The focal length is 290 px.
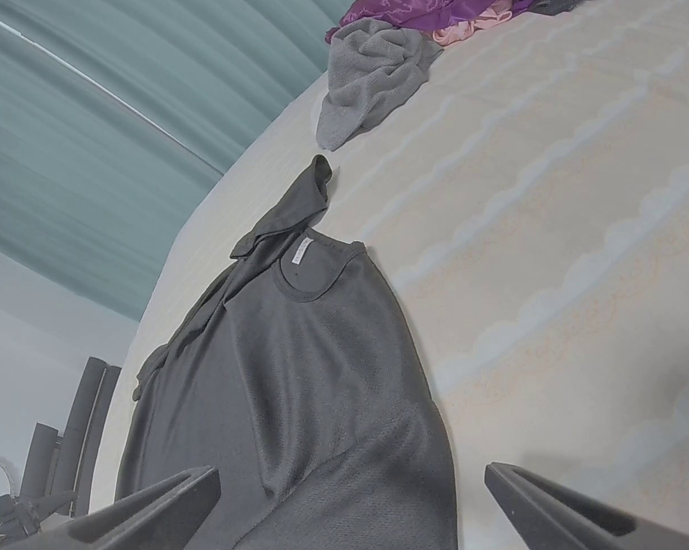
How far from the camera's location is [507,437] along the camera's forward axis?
10.4cm

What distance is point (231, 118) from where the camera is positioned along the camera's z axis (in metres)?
1.446

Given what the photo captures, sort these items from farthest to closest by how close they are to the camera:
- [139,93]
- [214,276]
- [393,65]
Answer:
[139,93], [214,276], [393,65]

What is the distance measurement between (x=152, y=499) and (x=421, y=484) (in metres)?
0.106

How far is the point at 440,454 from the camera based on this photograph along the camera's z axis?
112 millimetres

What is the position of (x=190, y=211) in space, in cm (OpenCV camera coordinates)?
(-97.3, -42.8, 174.6)

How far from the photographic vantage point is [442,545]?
0.086 m

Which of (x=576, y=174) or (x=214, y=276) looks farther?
(x=214, y=276)

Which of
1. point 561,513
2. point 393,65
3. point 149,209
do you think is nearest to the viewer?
point 561,513

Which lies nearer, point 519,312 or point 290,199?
point 519,312

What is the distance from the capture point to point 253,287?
1.104ft

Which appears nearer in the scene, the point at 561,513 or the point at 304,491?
the point at 561,513

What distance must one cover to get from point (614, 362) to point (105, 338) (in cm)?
284.0

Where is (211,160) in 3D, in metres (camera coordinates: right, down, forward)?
(-0.751, -0.672, 1.569)

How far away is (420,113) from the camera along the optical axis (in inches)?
12.29

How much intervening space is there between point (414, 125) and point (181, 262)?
0.822 m

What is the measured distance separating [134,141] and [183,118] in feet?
1.066

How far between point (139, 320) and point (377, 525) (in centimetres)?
287.1

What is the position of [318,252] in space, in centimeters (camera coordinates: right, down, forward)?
(-2.5, -2.2, 28.3)

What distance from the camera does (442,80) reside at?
33.4 centimetres

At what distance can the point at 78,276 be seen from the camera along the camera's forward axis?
1.850 m

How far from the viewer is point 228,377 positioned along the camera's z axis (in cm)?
27.9

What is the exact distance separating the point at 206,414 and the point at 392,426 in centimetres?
23.4
